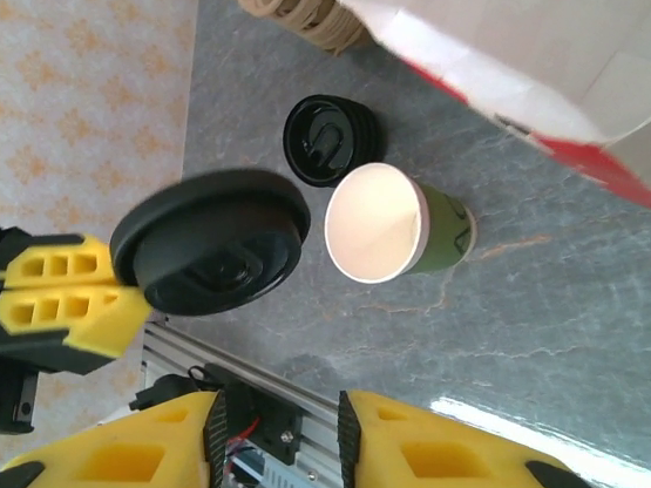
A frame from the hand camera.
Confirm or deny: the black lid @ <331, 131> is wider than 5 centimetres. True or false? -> true
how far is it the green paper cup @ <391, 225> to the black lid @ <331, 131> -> 11.4 centimetres
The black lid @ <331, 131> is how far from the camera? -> 45.4 centimetres
